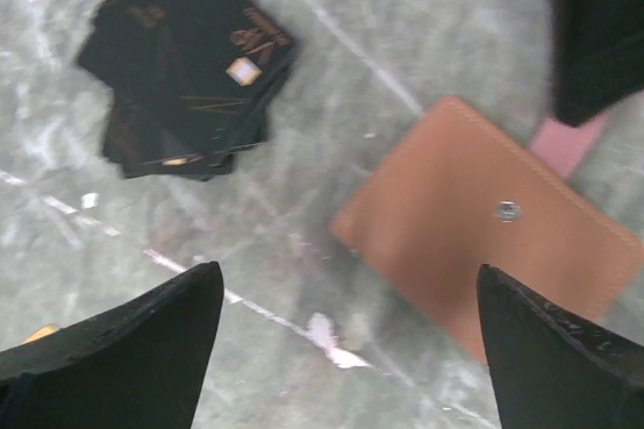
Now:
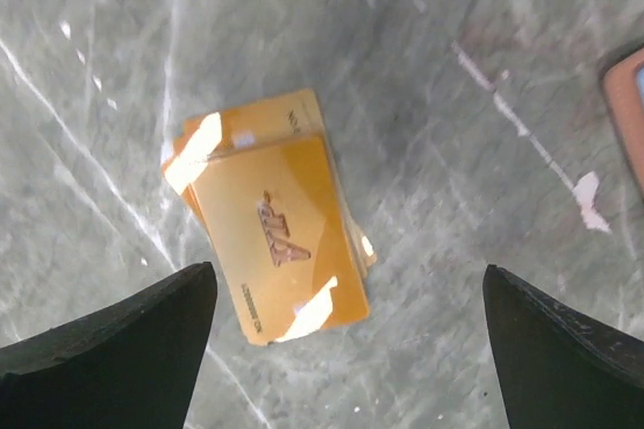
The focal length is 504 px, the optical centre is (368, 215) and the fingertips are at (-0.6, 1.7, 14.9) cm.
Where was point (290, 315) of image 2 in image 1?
out of view
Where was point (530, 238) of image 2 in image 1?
[289, 397]
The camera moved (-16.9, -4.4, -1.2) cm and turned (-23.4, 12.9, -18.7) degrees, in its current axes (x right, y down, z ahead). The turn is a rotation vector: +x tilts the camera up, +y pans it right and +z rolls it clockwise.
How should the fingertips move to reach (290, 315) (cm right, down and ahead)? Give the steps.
Same point in image 1: out of view, so can't triangulate
Estimated depth ≈ 22.2 cm
Right of the camera = (x - centre x) * depth / focal length = (290 - 368) * 22.2 / 504 = -3.4 cm
Down from the camera = (y - centre y) * depth / focal length = (315 - 215) * 22.2 / 504 = 4.4 cm
Offset = (right, down, depth) - fingertips = (-3.4, 4.4, 22.2) - (-0.6, 1.7, 14.9) = (-2.8, 2.7, 7.3) cm
If I closed now, would that point be between the fingertips? no
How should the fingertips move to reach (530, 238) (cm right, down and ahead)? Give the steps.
Same point in image 1: (289, 397)
Lens distortion: small
Corrected for the turn = (289, 397) rotated by (23.4, -12.9, 18.7) degrees = (151, 137)
Parallax in x = 151 - 530 = -379 px
Pixels from centre = 151 - 368 = -217 px
Depth = (focal length * move right - pixels from centre * move ahead) / parallax = (504 * (-16.9) - (-217) * (-1.2)) / (-379) = (-8517.6 - 260.4) / (-379) = -8778 / (-379) = 23.2 cm
Right of the camera = (x - centre x) * depth / focal length = (530 - 368) * 23.2 / 504 = 7.5 cm
Down from the camera = (y - centre y) * depth / focal length = (238 - 215) * 23.2 / 504 = 1.1 cm
Offset = (right, down, depth) - fingertips = (7.5, 1.1, 23.2) - (-0.6, 1.7, 14.9) = (8.1, -0.6, 8.3) cm
If I closed now, would that point be between the fingertips? no
